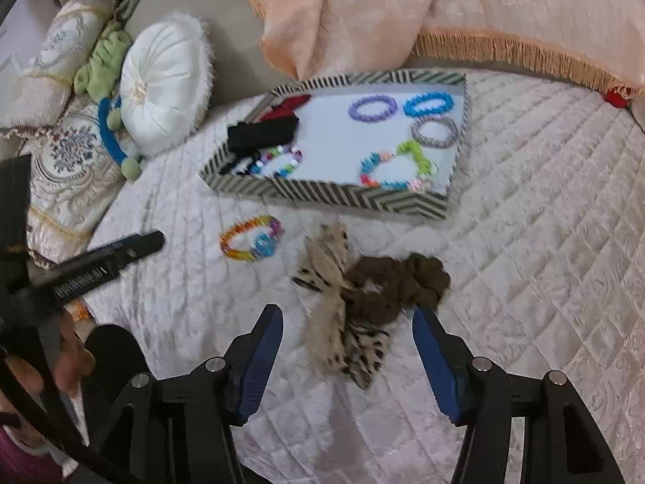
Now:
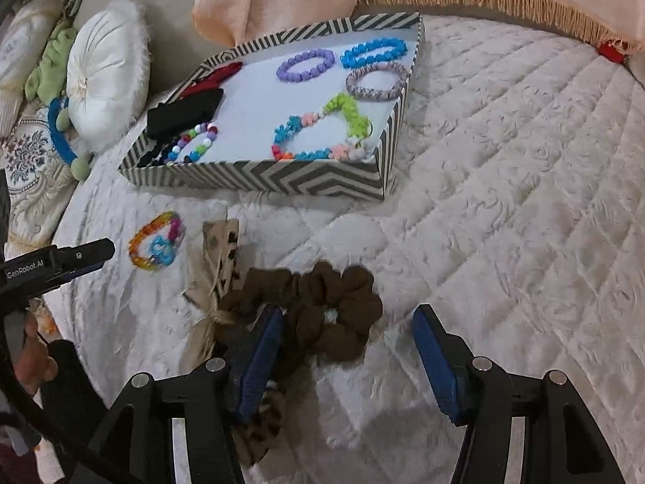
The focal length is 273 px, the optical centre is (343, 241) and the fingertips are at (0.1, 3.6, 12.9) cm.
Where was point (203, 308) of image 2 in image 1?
[329, 280]
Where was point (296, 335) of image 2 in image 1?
[401, 295]
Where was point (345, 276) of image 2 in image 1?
[429, 260]
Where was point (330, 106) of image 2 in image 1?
[402, 148]
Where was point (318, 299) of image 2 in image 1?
[414, 275]
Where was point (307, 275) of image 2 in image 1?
[404, 261]
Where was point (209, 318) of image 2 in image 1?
[337, 286]
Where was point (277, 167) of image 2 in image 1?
[376, 192]
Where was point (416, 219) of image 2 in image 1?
[465, 231]
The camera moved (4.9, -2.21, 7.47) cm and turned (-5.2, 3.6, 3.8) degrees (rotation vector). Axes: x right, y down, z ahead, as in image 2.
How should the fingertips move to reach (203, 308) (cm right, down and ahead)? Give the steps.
Same point in image 1: (329, 280)
Lens distortion: too large to triangulate
Estimated depth ≈ 12.2 cm
Right of the camera ≈ -7.1 cm
Down from the camera ≈ 3.4 cm
Offset = (right, down, depth) − fingertips = (-7.1, 3.4, 12.2) − (0.1, 3.6, 12.9) = (-7.2, -0.2, -0.7) cm
If I closed now, would that point be between the fingertips? no
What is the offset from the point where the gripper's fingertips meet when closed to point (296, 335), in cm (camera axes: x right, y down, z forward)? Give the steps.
Same point in image 1: (401, 295)
Lens distortion: small
With the camera's turn undone = (401, 295) rotated by (5.2, -3.6, -3.8) degrees = (385, 266)
Shift in x = 385 − 296 = 89 px
Pixels from centre = 385 − 343 = 42 px
Depth = (focal length × move right − pixels from centre × move ahead) / shift = (273 × 4.9 − 42 × 7.47) / 89 = (1337.7 − 313.74) / 89 = 1023.96 / 89 = 11.5 cm
Right of the camera ≈ -2.1 cm
Down from the camera ≈ 4.2 cm
Offset = (right, down, depth) − fingertips = (-2.1, 4.2, 11.5) − (0.1, 3.6, 12.9) = (-2.2, 0.6, -1.4) cm
If I closed now, would that point be between the fingertips? maybe
